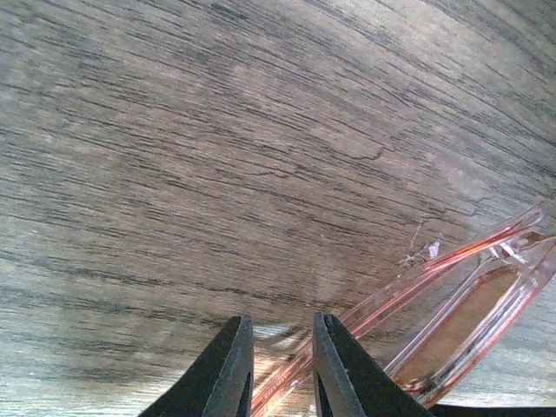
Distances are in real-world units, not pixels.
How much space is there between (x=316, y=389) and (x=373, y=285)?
3.6cm

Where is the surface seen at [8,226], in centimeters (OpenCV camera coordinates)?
(-5.9, 0.3, 7.2)

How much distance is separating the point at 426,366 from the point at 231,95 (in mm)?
118

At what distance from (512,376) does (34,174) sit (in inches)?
7.41

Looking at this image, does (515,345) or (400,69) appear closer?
(400,69)

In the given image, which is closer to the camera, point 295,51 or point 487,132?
point 295,51

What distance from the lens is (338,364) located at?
0.064 m

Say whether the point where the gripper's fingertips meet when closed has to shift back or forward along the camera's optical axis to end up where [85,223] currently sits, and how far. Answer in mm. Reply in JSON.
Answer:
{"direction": "back", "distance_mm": 18}

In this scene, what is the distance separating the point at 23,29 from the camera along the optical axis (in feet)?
0.214

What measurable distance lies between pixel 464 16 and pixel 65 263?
0.123m

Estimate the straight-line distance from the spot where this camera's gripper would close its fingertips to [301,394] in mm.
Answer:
29

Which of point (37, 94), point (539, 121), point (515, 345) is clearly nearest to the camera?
point (37, 94)

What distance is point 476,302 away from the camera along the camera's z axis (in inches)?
5.00

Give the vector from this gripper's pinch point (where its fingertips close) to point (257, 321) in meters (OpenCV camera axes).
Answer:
(-0.007, -0.003, 0.003)

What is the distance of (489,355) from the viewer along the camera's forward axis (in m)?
0.137

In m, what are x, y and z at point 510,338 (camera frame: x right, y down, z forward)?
(0.095, 0.052, 0.139)

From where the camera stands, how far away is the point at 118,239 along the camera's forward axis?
8.0cm

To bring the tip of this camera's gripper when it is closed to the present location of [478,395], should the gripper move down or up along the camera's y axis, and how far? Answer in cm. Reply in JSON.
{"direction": "down", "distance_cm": 4.3}

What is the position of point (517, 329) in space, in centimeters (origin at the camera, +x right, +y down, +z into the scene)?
(9.8, 4.9, 13.9)

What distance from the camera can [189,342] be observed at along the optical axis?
3.65 inches

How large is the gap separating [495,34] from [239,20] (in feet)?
0.255

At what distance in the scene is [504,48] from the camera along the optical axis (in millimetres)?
103

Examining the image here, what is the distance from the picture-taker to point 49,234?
0.246 ft

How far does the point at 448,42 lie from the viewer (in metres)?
0.096

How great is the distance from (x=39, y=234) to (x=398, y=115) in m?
0.095

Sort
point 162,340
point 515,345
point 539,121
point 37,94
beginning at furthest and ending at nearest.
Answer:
point 515,345 > point 539,121 > point 162,340 > point 37,94

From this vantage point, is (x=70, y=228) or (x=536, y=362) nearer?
(x=70, y=228)
